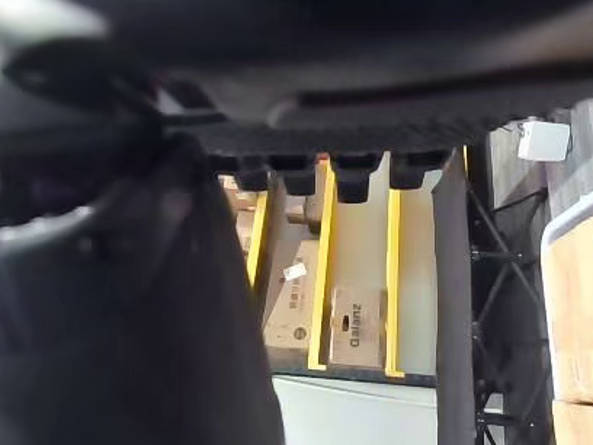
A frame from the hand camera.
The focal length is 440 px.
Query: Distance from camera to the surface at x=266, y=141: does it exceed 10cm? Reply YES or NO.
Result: NO
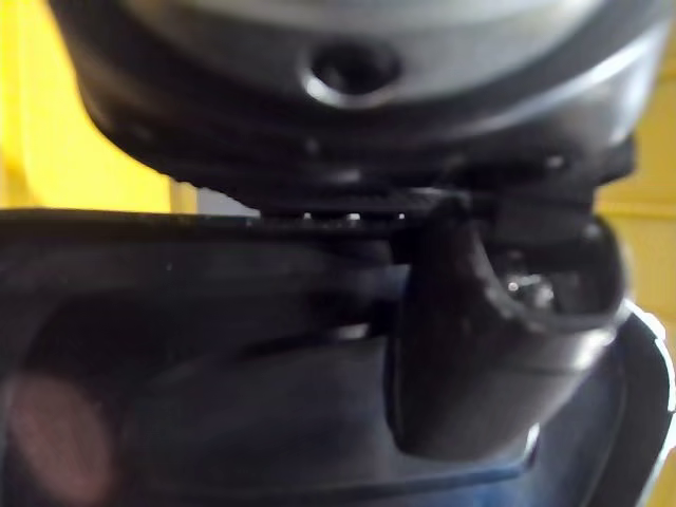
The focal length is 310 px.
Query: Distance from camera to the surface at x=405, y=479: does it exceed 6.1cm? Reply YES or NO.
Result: YES
